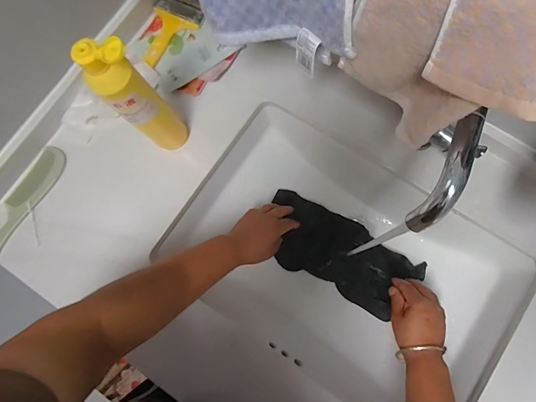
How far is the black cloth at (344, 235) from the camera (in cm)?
65.8
